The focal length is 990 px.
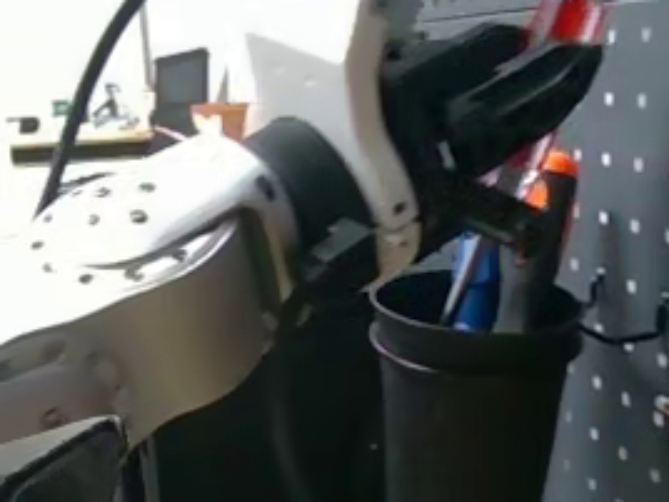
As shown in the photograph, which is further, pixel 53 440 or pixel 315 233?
pixel 315 233

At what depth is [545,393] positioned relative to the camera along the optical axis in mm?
352

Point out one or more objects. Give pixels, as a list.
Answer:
- black cup (460,438)

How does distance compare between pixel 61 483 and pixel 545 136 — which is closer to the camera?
pixel 61 483

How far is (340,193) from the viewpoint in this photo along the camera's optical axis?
26.2 centimetres

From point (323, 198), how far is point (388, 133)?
1.06 inches

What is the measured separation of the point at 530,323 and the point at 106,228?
0.186 meters

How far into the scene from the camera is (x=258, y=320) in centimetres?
25.3

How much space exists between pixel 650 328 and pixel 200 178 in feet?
0.668

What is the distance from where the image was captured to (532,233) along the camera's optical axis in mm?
315

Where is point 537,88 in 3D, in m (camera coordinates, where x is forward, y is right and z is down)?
(0.299, 0.061, -0.048)

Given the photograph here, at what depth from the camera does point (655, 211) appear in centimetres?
36.7

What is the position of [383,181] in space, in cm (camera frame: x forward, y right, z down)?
(26.3, 1.3, -1.8)

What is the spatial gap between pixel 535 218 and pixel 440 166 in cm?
4.8

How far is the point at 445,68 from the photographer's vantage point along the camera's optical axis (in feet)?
0.934

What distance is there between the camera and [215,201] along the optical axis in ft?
0.787

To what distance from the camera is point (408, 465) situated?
0.370 m

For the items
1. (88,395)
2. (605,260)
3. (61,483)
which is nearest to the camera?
(61,483)
